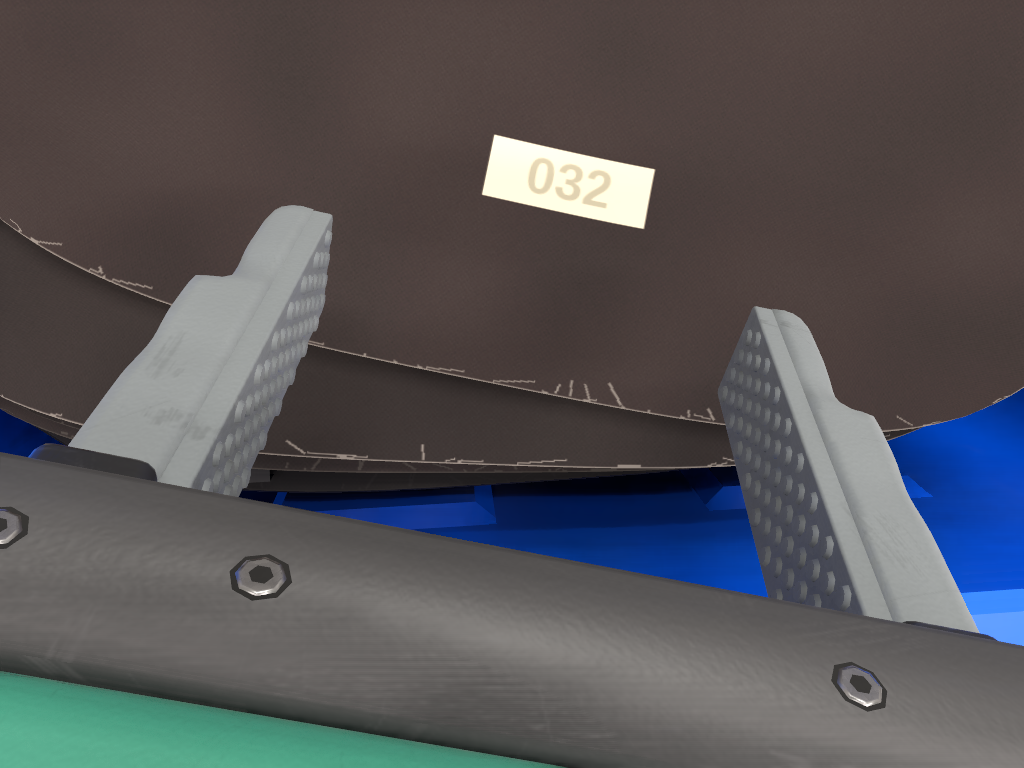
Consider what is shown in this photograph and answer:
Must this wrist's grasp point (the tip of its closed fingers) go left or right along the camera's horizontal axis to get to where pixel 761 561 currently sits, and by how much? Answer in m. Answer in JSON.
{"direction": "right", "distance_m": 0.033}

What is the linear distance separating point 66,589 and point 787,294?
180mm

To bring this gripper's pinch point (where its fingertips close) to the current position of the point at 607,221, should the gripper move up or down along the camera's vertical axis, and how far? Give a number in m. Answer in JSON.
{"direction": "up", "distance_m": 0.024}

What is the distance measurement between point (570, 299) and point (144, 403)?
0.398ft

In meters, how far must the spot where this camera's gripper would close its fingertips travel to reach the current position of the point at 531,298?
0.04

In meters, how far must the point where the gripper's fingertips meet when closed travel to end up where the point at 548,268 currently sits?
0.05

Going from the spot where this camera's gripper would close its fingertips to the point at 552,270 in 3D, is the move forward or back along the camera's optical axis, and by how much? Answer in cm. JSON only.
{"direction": "forward", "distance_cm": 4.4}

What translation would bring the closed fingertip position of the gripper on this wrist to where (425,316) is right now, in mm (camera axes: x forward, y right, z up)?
(42, -24, 1)

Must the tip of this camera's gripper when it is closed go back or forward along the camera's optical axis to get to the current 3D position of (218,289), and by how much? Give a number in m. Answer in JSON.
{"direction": "back", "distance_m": 0.038}

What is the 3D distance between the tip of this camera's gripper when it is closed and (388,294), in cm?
5.3

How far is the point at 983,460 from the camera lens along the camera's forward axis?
0.926 ft

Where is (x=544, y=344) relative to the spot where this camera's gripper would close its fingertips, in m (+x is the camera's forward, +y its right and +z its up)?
(0.045, 0.003, -0.005)

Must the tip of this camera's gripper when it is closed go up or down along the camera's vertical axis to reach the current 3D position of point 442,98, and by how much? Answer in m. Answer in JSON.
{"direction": "up", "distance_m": 0.051}

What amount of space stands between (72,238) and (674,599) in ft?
0.57

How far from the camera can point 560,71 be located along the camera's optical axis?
20.4 cm

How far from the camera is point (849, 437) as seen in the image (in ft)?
0.43

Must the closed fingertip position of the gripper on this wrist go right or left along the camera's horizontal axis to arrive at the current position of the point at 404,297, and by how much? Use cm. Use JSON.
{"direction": "left", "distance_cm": 2.9}

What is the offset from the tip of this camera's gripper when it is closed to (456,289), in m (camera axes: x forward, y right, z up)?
(0.042, -0.017, 0.008)

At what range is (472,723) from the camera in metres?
0.07

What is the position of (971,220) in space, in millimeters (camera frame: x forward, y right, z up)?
(214, 110, 39)
